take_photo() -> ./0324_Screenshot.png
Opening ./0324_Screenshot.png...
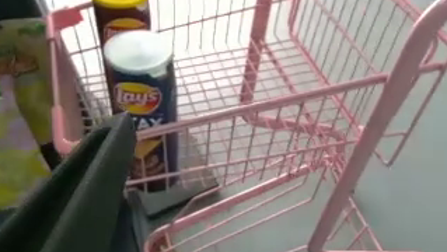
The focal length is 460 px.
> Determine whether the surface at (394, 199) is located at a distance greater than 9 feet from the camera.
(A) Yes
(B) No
B
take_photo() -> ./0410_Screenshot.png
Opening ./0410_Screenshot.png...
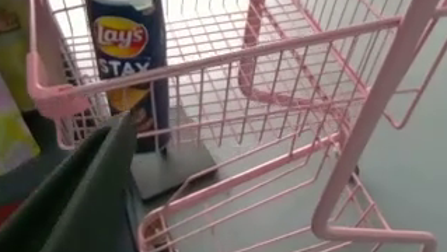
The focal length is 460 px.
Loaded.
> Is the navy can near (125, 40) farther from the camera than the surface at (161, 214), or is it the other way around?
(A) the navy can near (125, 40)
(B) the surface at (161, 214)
B
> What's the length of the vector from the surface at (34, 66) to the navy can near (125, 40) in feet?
0.4 feet
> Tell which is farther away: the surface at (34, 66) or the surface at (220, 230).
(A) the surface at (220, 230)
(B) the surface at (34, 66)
A
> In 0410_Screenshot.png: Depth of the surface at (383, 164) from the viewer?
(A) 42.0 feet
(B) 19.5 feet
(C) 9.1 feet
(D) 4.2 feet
D
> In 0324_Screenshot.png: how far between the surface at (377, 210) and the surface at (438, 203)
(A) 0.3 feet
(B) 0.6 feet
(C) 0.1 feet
B
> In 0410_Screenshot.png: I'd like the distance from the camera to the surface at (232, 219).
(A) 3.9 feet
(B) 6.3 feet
A
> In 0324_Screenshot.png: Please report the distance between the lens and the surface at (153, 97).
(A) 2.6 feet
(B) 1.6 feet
B
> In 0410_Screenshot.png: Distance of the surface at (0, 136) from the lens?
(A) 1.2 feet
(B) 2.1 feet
B
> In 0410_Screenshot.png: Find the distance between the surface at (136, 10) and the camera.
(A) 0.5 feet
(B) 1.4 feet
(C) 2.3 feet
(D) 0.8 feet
B
